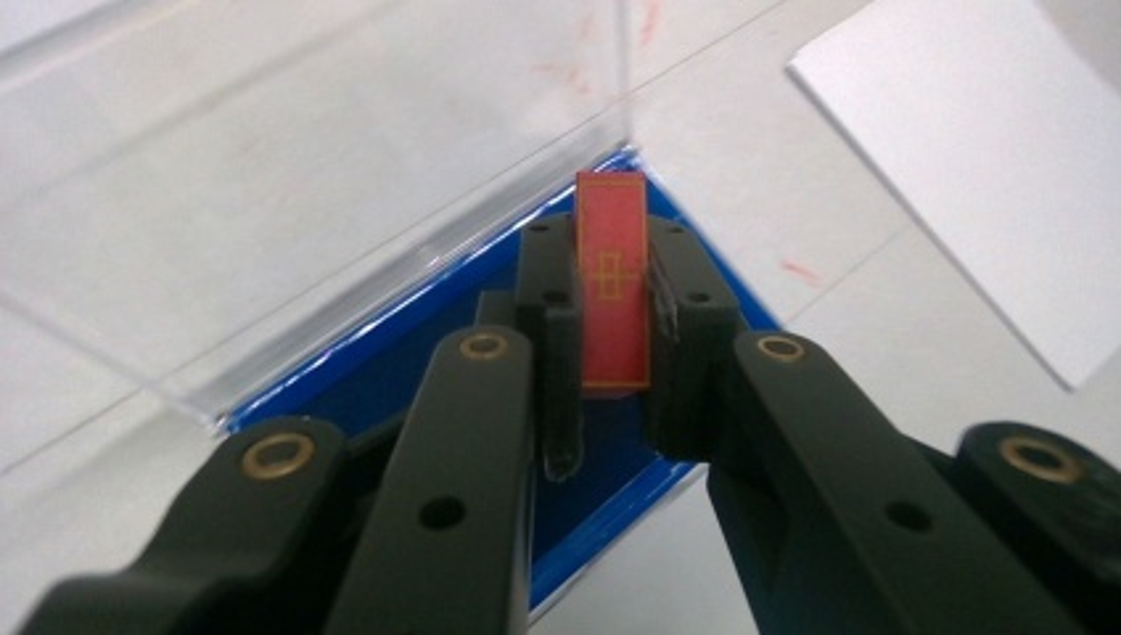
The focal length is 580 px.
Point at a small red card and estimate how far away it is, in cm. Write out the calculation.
Location: (614, 281)
Edge pixels: (612, 173), (612, 392)
Apparent span = 392 - 173 = 219 px
Physical span ≈ 3.9 cm
Depth = focal length × physical span / apparent span = 580 × 3.9 / 219 = 10.3 cm
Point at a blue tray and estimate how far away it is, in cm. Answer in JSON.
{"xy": [400, 358], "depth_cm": 15.0}
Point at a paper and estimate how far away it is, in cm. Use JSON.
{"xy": [982, 160], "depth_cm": 20.1}
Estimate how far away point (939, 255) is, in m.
0.19
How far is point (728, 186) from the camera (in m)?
0.19
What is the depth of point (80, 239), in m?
0.16
